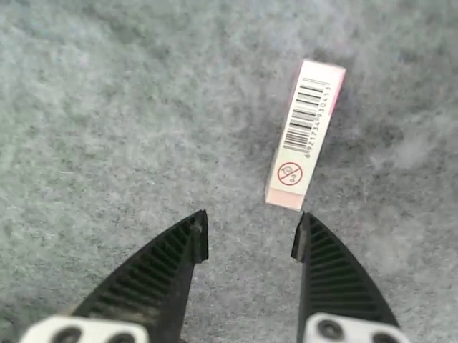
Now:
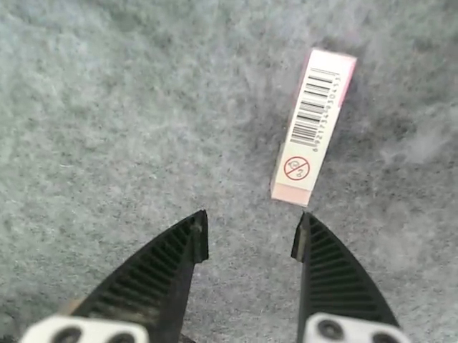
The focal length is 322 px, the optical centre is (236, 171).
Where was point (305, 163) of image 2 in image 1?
[298, 168]
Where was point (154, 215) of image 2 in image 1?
[152, 220]
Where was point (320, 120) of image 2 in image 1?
[311, 127]
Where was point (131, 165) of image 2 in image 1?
[129, 171]
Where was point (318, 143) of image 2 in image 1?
[310, 149]
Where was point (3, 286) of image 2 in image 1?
[2, 292]
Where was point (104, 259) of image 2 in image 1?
[103, 264]
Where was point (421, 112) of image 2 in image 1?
[407, 120]
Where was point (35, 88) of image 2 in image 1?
[37, 97]
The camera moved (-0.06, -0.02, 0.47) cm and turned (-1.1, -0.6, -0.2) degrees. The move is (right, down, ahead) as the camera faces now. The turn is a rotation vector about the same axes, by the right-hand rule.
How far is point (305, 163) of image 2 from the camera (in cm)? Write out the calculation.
In image 1: (298, 168)
Lens distortion: small
Without the rotation = (298, 168) rotated by (1.1, 0.6, 0.2) degrees = (302, 162)
Disparity in x = 302 - 305 = -3 px, too small to triangulate
Estimated depth ≈ 12.9 cm
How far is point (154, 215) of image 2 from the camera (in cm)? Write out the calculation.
In image 1: (152, 220)
Lens distortion: small
Without the rotation = (152, 220) rotated by (1.1, 0.6, 0.2) degrees = (156, 213)
Disparity in x = 156 - 154 = 2 px, too small to triangulate
Estimated depth ≈ 15.6 cm
